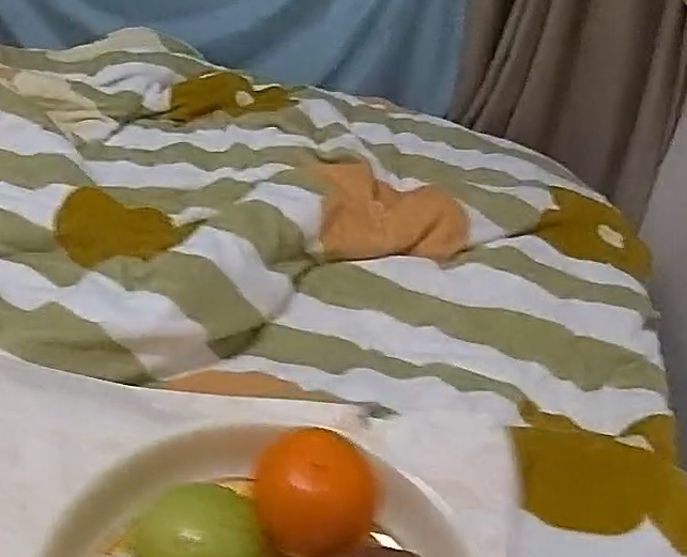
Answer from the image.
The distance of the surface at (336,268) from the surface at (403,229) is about 118 millimeters.
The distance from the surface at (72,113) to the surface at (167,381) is 601 millimeters.
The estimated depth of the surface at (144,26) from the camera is 1441 millimeters.
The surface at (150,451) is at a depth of 282 millimeters.
